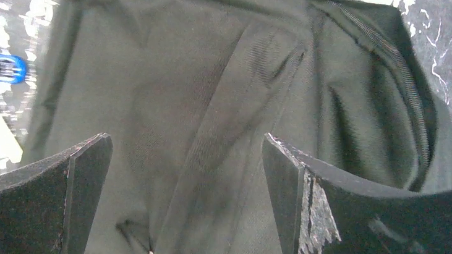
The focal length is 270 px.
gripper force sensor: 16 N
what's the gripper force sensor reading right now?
the gripper force sensor reads 16 N.
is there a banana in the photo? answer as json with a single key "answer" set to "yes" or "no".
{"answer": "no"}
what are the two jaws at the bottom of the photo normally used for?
they're used for gripping and picking things up.
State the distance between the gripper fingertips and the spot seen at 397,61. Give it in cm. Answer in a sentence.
Distance is 20.1 cm.
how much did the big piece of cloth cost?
i can't tell what the cloth cost from a photo.
